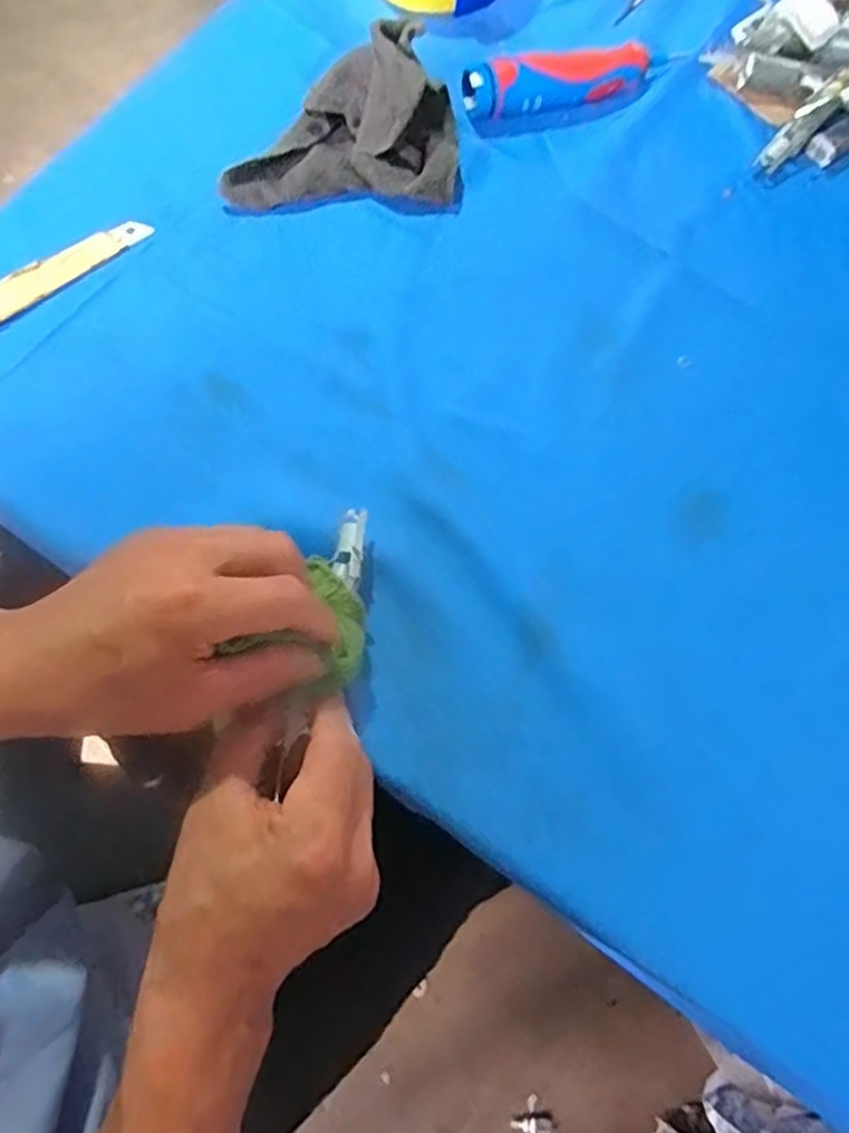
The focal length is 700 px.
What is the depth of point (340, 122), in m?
0.414
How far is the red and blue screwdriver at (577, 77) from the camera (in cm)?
47.4
